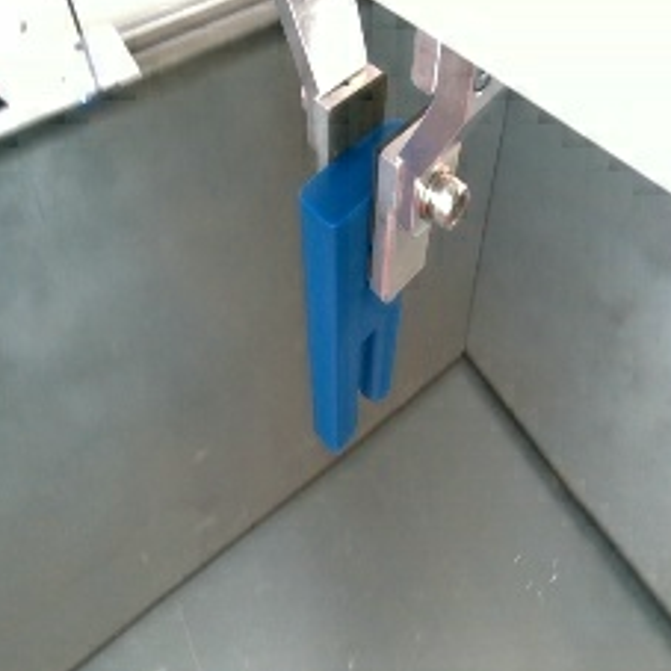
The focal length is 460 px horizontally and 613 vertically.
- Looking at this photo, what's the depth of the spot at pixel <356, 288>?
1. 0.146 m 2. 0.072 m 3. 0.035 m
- 1. 0.146 m
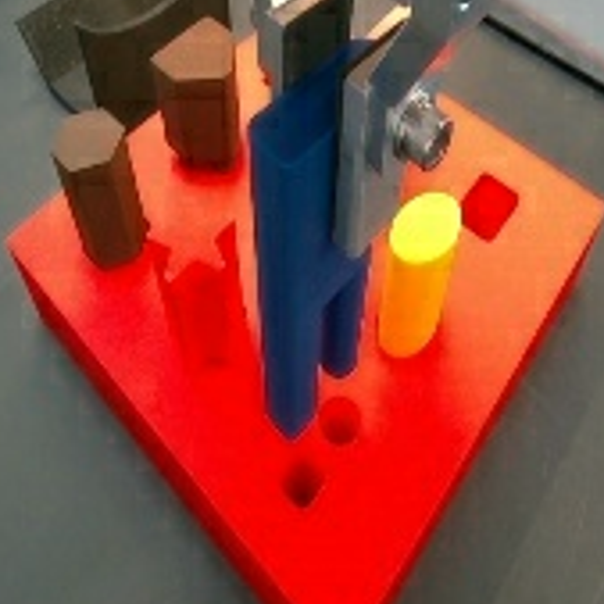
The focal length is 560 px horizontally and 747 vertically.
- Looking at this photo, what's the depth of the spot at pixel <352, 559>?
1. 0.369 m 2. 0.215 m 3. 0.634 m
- 2. 0.215 m
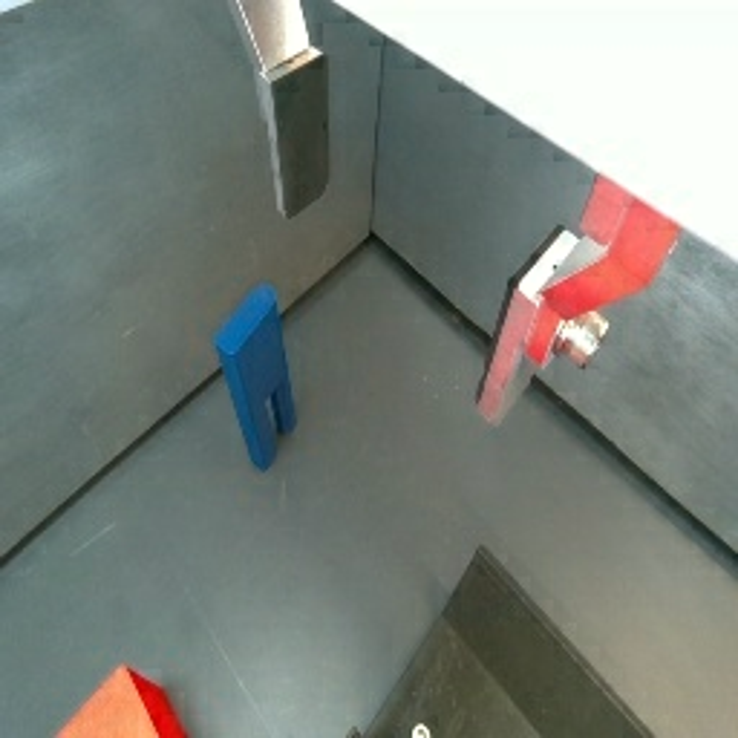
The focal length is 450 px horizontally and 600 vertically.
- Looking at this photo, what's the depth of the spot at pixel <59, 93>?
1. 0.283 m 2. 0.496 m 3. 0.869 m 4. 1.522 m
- 1. 0.283 m
